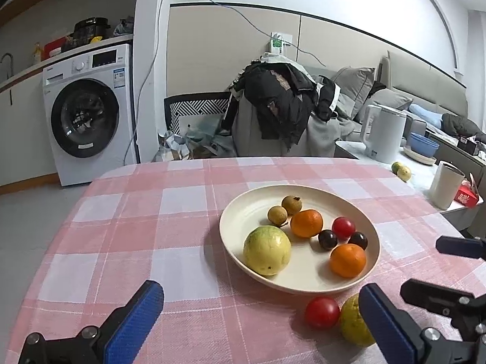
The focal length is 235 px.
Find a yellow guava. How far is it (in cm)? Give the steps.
Pixel: (266, 250)
Edge pixels: (247, 235), (287, 264)
Span in pixels = sqrt((287 - 247)^2 + (264 - 235)^2) = 49 px
Physical span ≈ 5.8 cm
Distance = focal length * physical span / span in pixels = 235 * 5.8 / 49 = 27.8 cm
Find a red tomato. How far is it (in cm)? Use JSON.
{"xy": [322, 311], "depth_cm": 22.2}
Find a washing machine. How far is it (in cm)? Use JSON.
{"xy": [88, 117], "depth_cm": 114.5}
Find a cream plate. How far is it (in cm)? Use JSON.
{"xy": [236, 209], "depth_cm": 37.0}
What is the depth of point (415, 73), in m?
2.24
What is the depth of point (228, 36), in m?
1.73
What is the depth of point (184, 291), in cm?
25.9
